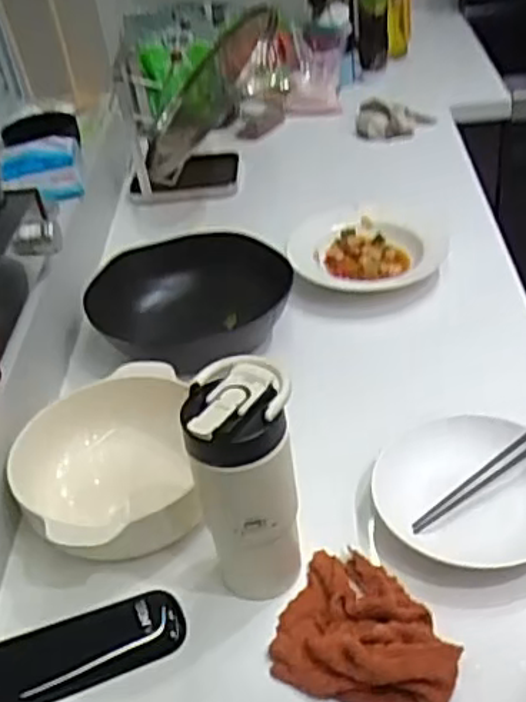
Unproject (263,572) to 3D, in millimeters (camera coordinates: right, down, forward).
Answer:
(1, 202, 728)

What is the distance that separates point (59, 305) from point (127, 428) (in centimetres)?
53.0

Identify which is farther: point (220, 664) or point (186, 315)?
point (186, 315)

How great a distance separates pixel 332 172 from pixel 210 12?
1.373 ft

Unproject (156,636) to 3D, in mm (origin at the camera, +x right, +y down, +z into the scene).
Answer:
(-55, 148, 413)

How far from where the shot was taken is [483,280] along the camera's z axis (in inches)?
45.45

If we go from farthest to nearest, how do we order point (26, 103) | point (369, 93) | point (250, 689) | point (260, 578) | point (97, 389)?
point (369, 93)
point (26, 103)
point (97, 389)
point (260, 578)
point (250, 689)

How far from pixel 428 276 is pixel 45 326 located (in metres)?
0.625

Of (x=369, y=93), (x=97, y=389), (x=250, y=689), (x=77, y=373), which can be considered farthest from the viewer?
(x=369, y=93)

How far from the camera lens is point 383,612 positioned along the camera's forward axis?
666 mm

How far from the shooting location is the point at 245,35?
147.9 cm

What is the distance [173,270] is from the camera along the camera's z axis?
1108 millimetres

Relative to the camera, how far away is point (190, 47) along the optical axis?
1456mm

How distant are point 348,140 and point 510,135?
0.359m

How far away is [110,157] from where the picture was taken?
1372mm

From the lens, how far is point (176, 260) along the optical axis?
111.1 cm

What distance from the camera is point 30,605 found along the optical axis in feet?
2.453

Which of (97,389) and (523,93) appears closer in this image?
(97,389)

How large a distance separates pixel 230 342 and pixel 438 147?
2.487 ft

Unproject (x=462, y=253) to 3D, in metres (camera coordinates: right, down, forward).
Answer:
(0.274, -0.133, 1.110)

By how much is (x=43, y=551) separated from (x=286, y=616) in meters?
0.254

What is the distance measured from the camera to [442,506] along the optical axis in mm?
770

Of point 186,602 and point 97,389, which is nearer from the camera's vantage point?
point 186,602
